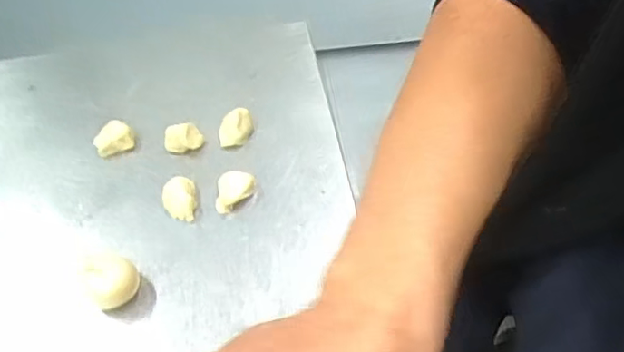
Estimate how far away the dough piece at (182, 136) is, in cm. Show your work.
Edge pixels: (164, 138), (204, 138)
Actual span: about 2.9 cm
Span in the image = 204 - 164 = 40 px
Focal length: about 590 px
Depth = focal length * actual span / span in the image = 590 * 2.9 / 40 = 42.8 cm
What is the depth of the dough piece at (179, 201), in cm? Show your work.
Edge pixels: (180, 175), (180, 220)
Actual span: about 3.0 cm
Span in the image = 220 - 175 = 45 px
Depth = focal length * actual span / span in the image = 590 * 3.0 / 45 = 39.3 cm
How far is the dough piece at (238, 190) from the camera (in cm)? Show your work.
Edge pixels: (229, 171), (229, 213)
Actual span: about 2.9 cm
Span in the image = 213 - 171 = 42 px
Depth = focal length * actual span / span in the image = 590 * 2.9 / 42 = 40.7 cm
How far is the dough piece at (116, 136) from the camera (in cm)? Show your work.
Edge pixels: (92, 144), (133, 131)
Actual span: about 3.1 cm
Span in the image = sqrt((133 - 92)^2 + (144 - 131)^2) = 43 px
Depth = focal length * actual span / span in the image = 590 * 3.1 / 43 = 42.5 cm
